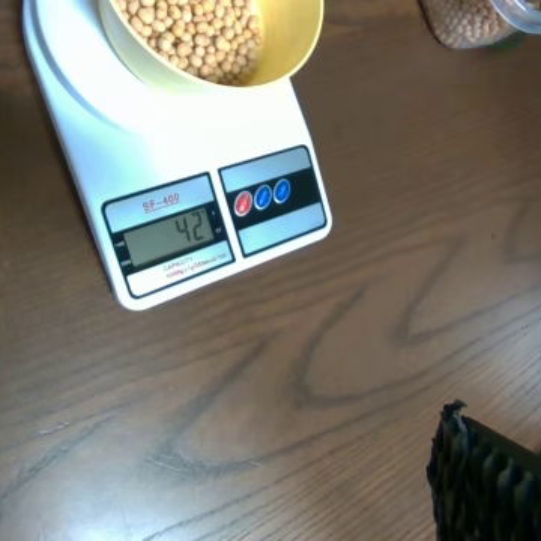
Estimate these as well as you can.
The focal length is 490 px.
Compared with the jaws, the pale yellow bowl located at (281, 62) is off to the right.
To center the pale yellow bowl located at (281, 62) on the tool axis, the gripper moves 1.6 in right and 2.3 in up.
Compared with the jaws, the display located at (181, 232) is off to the left.
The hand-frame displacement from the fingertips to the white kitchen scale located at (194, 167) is 0.3 in left, 0.0 in up and 8.2 in forward.
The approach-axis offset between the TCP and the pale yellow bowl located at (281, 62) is 8.3 in.
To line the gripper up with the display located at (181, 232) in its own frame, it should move 0.6 in left and 1.2 in down.
